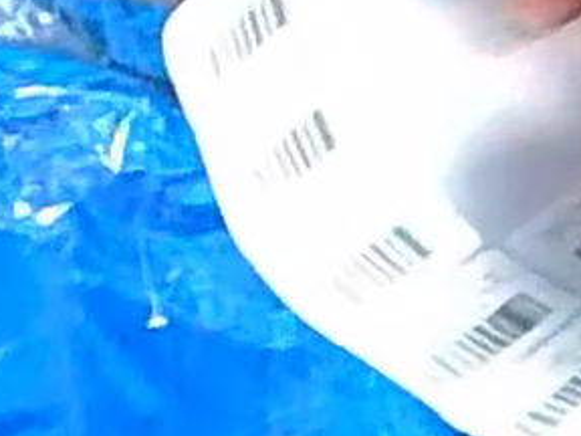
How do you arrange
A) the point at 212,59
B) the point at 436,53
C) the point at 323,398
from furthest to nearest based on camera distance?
1. the point at 323,398
2. the point at 212,59
3. the point at 436,53

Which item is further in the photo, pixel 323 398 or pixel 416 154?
pixel 323 398

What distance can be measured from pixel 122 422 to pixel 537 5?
19.6 cm

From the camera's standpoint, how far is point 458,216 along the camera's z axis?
1.067 feet

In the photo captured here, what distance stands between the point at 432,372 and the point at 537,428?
35 millimetres

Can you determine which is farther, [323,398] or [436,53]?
[323,398]

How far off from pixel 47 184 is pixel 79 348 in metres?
0.050

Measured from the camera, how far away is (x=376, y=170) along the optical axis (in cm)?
32.8

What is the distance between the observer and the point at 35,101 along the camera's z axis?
46.9 centimetres

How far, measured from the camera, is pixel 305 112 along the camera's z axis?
0.339 metres

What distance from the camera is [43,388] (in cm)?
44.9

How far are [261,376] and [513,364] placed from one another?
0.103 m

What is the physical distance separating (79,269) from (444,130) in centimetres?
17.4

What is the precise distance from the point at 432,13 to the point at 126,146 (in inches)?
6.68

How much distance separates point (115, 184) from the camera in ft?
1.526

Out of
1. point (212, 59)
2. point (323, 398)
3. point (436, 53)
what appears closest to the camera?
point (436, 53)

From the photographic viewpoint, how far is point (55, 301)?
45.9cm

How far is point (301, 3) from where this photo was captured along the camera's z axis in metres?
0.341

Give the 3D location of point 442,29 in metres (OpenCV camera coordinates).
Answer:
(0.031, -0.039, 0.315)

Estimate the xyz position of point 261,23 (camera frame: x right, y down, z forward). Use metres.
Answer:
(-0.006, -0.044, 0.350)

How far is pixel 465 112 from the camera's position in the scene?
0.313 metres

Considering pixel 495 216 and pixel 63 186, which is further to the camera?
pixel 63 186

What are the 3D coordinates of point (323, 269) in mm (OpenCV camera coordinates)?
(7, 11, 347)
